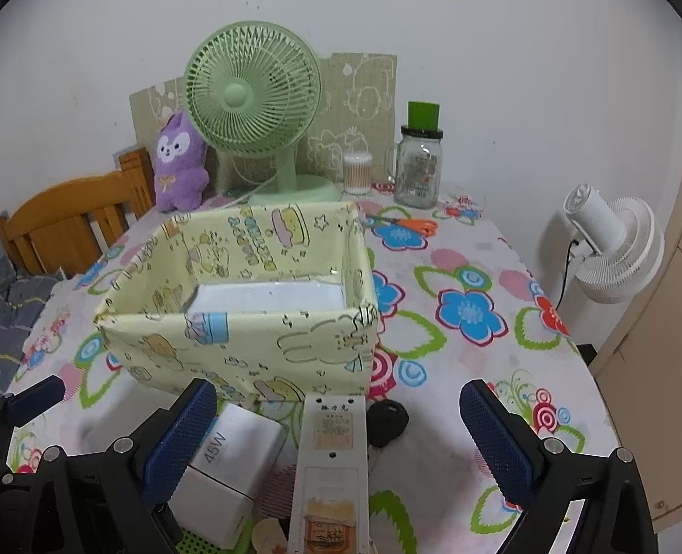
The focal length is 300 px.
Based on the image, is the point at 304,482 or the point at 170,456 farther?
the point at 304,482

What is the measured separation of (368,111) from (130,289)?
0.53 meters

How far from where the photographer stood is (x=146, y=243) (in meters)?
0.23

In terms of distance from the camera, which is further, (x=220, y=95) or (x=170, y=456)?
(x=220, y=95)

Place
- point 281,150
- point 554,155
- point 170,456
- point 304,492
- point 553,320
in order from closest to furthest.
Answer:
point 170,456, point 304,492, point 553,320, point 281,150, point 554,155

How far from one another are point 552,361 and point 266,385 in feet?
0.88

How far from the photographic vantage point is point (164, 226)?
0.26 m

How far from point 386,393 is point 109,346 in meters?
0.22

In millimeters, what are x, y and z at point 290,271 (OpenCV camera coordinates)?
(-53, -7, 312)

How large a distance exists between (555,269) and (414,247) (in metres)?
0.66

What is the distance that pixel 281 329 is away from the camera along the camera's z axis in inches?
6.25

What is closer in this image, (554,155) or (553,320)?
(553,320)

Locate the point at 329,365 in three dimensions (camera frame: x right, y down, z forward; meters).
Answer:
(-0.007, 0.056, 0.181)

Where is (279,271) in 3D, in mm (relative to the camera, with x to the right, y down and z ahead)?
(-66, -6, 312)

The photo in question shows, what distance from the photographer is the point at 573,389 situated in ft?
0.66

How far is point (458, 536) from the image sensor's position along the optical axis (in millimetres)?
124

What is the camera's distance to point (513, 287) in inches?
12.77

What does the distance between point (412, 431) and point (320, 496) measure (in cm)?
8.9

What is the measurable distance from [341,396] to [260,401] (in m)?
0.07

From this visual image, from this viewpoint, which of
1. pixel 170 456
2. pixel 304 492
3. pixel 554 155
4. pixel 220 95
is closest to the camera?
pixel 170 456

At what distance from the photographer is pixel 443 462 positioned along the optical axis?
6.69 inches

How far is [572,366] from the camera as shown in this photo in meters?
0.22

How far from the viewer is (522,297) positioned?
311 mm
